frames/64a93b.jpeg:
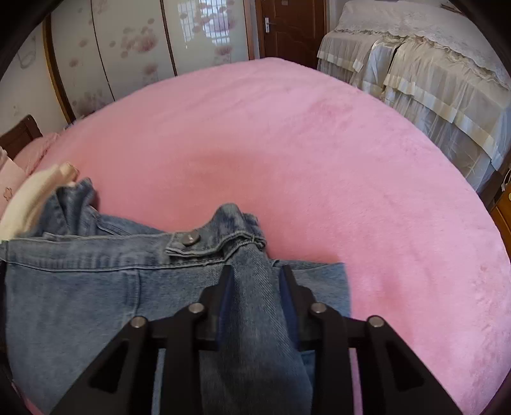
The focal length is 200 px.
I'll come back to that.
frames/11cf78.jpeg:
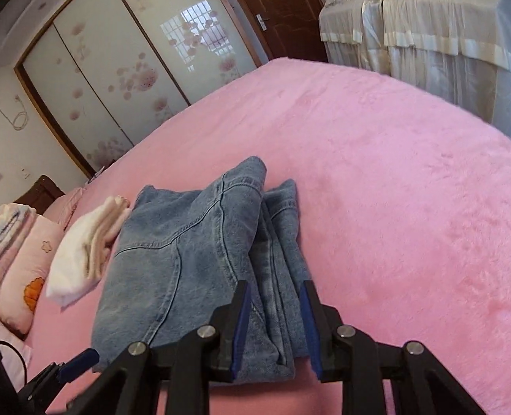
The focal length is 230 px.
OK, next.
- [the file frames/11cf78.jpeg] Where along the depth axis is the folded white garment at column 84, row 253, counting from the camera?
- ~404 millimetres
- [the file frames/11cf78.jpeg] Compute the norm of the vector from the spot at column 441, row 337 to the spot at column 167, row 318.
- ~244 millimetres
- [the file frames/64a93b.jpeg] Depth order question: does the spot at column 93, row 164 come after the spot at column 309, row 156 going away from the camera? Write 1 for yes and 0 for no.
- 1
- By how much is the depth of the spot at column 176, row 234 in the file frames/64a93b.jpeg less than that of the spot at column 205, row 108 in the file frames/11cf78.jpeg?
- 840 millimetres
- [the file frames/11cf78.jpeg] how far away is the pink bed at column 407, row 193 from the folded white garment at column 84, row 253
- ~584 millimetres
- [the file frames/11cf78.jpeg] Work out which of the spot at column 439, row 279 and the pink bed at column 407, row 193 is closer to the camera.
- the spot at column 439, row 279
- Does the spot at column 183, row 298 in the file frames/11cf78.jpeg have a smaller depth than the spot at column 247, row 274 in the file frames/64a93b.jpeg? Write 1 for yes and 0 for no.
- 0
